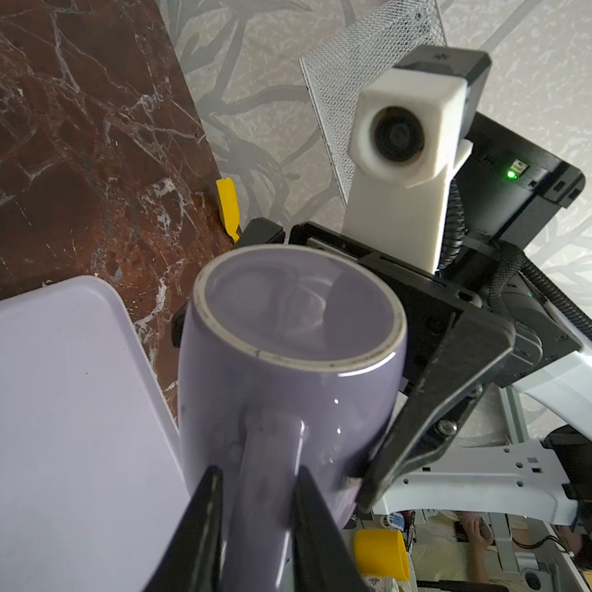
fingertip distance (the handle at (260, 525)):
1.8 cm
